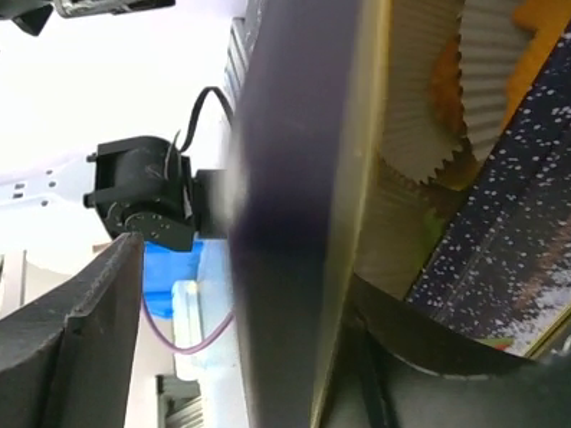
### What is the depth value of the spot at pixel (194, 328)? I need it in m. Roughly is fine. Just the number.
0.94

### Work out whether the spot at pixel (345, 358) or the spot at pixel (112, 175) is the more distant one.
spot at pixel (112, 175)

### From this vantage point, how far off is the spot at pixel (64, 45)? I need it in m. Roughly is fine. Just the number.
0.68

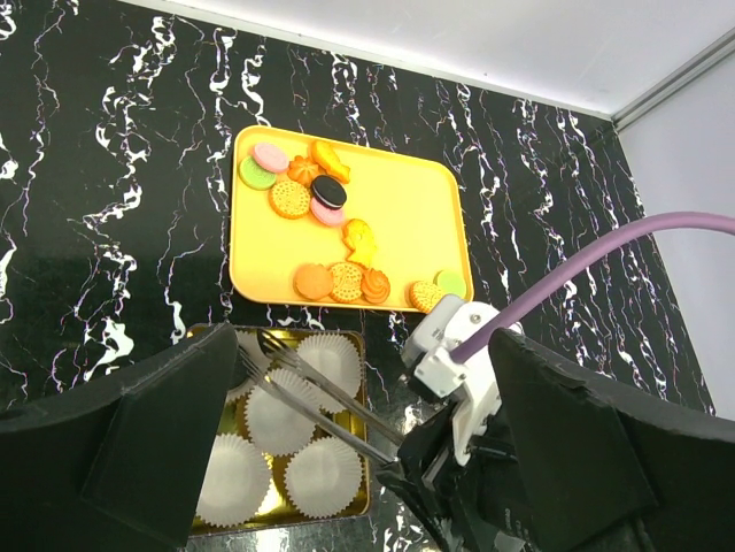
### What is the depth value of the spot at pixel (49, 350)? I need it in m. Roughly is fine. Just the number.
0.39

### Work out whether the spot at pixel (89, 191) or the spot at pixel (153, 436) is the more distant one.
spot at pixel (89, 191)

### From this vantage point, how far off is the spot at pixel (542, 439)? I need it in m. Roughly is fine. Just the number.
0.11

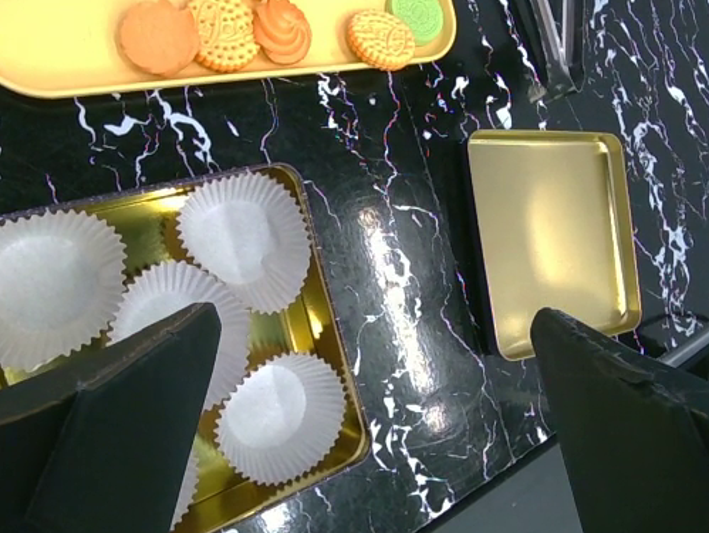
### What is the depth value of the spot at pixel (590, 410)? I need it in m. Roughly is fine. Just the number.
0.11

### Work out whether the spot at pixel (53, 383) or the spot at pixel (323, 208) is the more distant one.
spot at pixel (323, 208)

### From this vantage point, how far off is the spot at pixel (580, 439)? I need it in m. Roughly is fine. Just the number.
0.12

